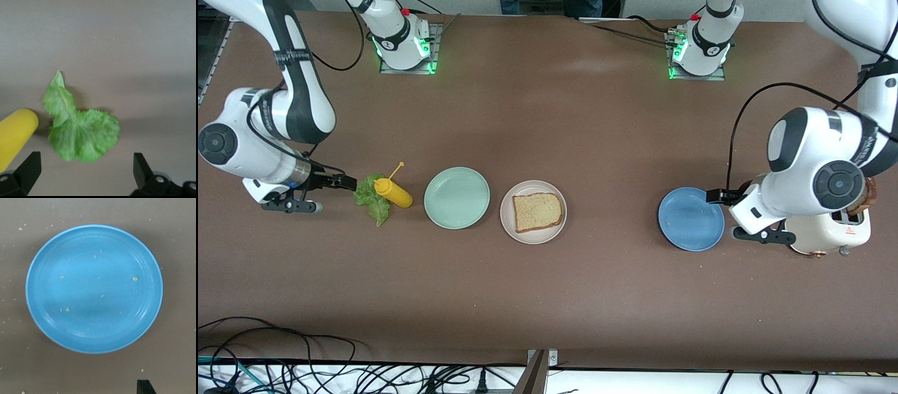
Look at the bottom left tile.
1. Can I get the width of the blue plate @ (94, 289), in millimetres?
199 mm
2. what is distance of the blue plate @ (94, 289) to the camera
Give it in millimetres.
364 mm
